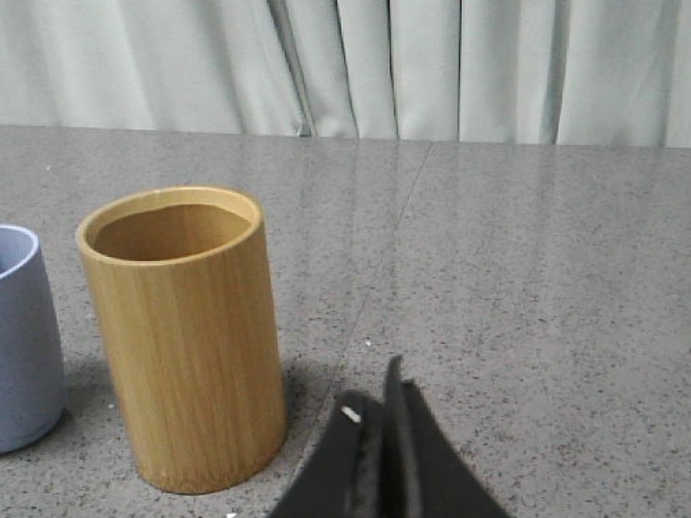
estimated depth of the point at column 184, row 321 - 11.4 in
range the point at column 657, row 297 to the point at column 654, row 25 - 13.7 in
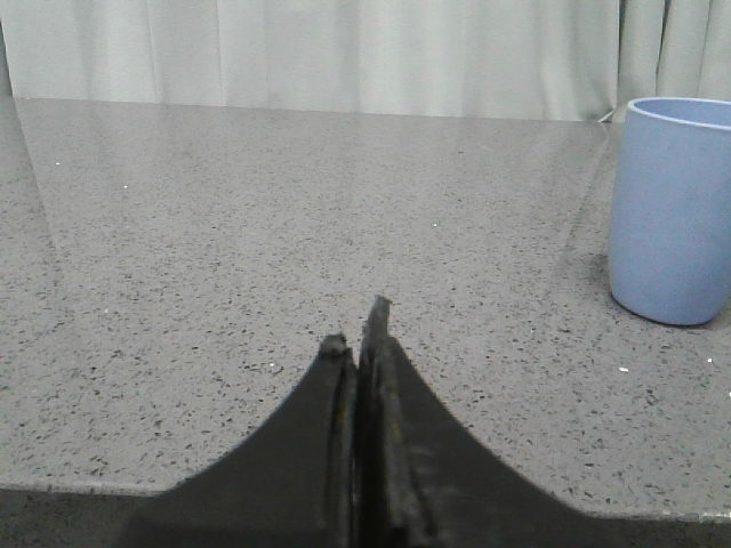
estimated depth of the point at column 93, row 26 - 29.1 in
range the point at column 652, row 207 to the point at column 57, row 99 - 30.5 in
